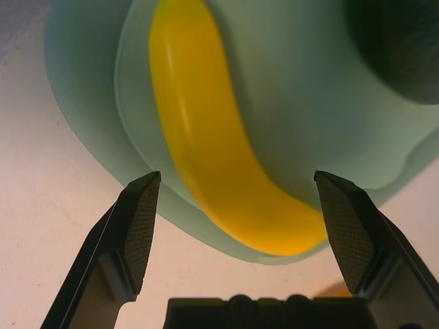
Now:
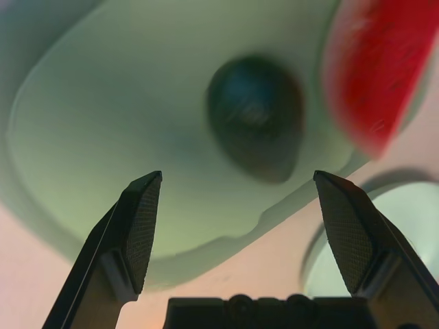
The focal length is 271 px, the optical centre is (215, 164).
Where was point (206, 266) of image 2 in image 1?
hidden
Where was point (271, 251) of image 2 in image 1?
[424, 209]
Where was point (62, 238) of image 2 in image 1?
[183, 225]
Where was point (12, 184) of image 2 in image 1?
[125, 173]
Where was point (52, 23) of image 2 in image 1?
out of view
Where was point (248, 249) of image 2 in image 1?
[395, 210]
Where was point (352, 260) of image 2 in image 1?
on the gripper
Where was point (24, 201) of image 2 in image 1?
hidden
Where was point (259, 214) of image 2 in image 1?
[407, 163]
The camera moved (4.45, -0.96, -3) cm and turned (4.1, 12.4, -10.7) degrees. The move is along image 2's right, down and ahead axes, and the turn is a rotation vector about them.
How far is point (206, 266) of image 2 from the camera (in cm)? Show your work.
Match in image 1: hidden, so can't triangulate
Estimated depth ≈ 22.7 cm
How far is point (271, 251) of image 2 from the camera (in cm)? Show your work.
Match in image 1: (424, 209)
Lens distortion: small
With the camera's turn undone = (424, 209) rotated by (-4.1, -12.4, 10.7) degrees = (334, 251)
Shift in x = 334 - 271 = 63 px
Pixels from centre = 334 - 215 = 119 px
Depth = (focal length · move right - pixels from centre · move ahead) / shift = (271 · 4.45 - 119 · (-3)) / 63 = (1205.95 - (-357)) / 63 = 1562.95 / 63 = 24.8 cm
